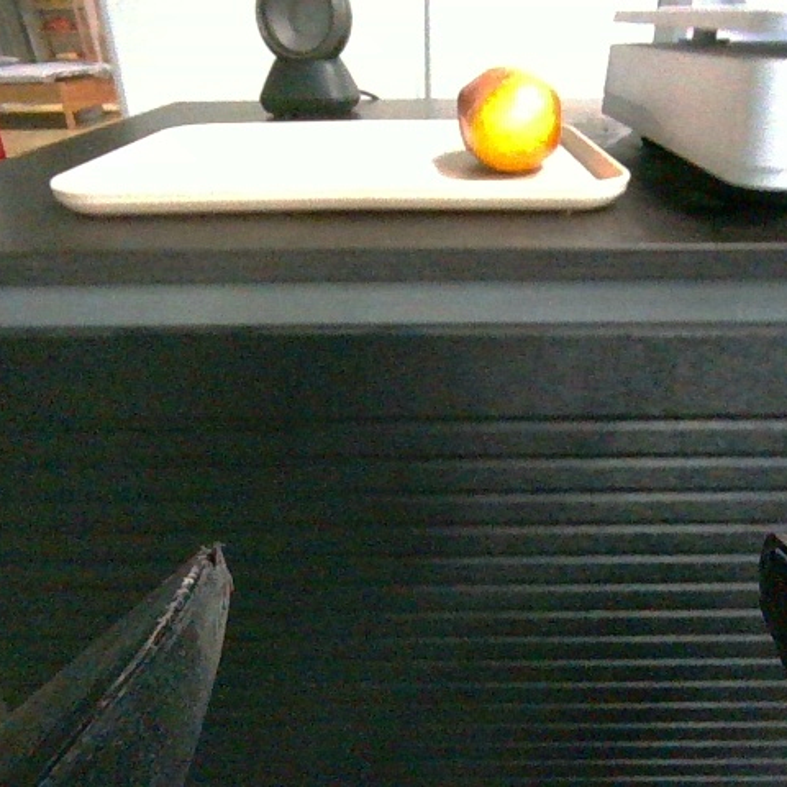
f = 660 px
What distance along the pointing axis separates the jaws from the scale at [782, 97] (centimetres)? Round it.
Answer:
23 centimetres
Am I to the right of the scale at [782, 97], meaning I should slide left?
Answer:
No
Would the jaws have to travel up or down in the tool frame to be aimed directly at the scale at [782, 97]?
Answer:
Up
